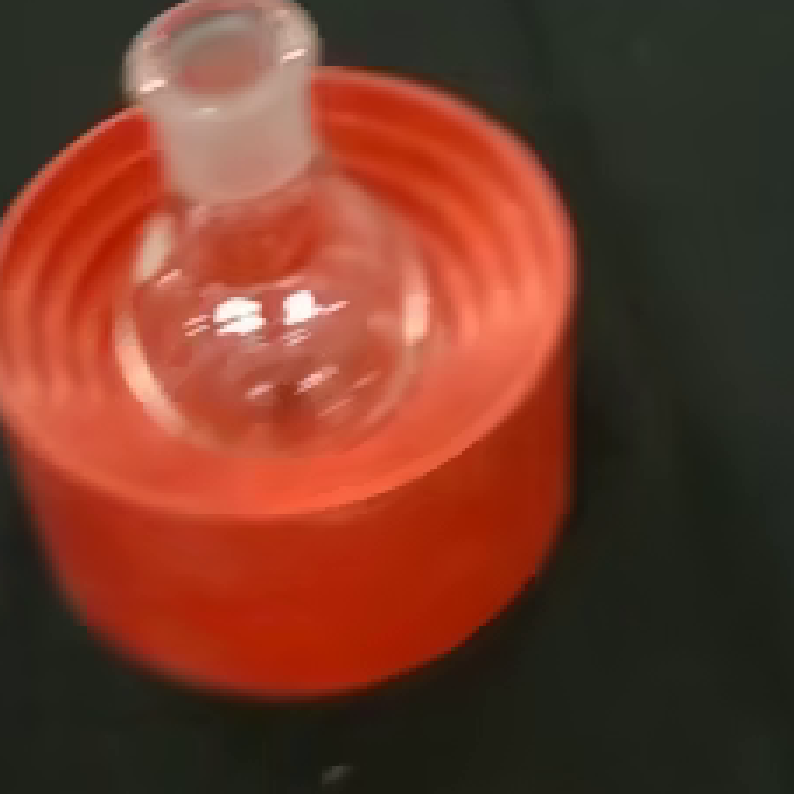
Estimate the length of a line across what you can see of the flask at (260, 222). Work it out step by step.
Actual span ~ 3.9 cm
Endpoints: (148, 222), (393, 222)
Apparent span = 393 - 148 = 245 px
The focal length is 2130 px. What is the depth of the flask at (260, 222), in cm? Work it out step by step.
Depth = focal length * actual span / apparent span = 2130 * 3.9 / 245 = 33.9 cm
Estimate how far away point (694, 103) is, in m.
0.416
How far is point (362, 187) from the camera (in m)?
0.344
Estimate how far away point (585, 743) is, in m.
0.331
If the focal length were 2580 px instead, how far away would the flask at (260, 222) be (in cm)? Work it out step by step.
Depth = focal length * actual span / apparent span = 2580 * 3.9 / 245 = 41.1 cm
